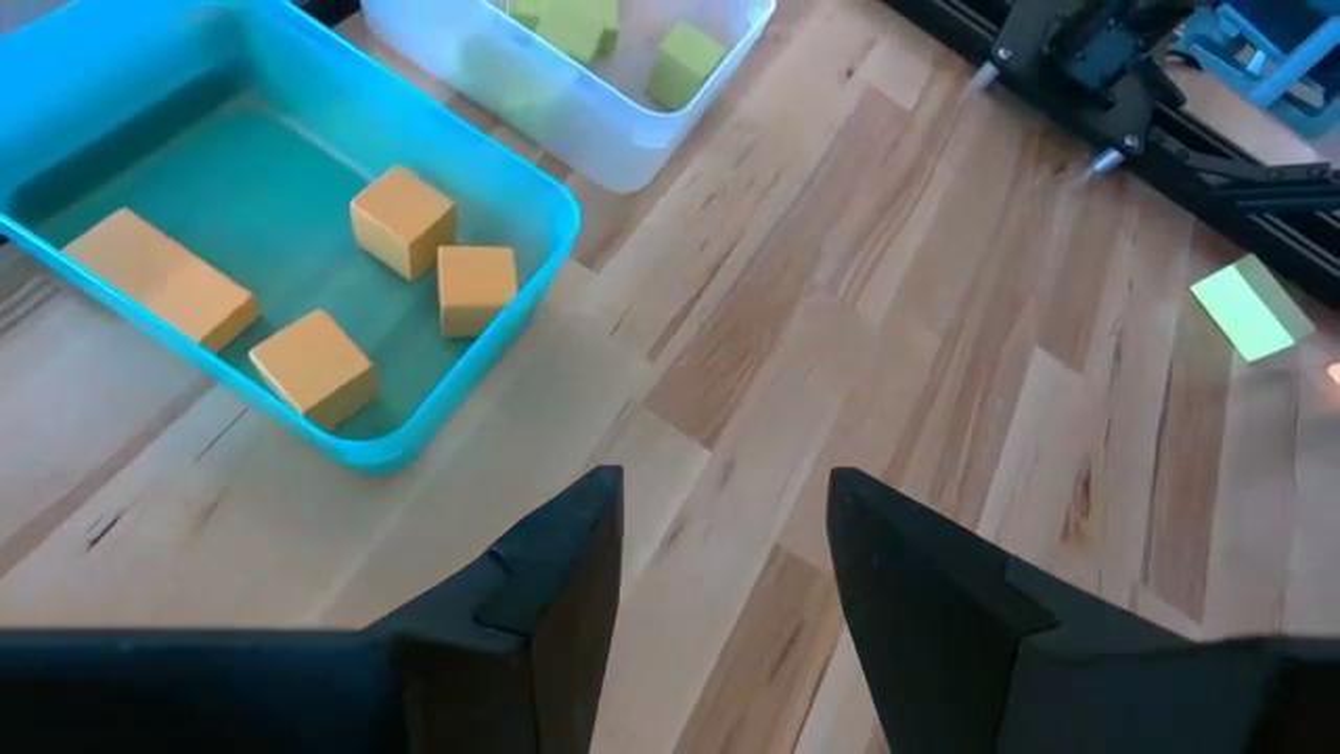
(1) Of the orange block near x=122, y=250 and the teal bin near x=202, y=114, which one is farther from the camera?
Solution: The teal bin
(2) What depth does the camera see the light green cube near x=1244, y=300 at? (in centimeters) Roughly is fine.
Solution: 44 cm
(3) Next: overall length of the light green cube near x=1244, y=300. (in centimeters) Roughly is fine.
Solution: 6 cm
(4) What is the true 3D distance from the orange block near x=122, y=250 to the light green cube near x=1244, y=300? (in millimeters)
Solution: 609 mm
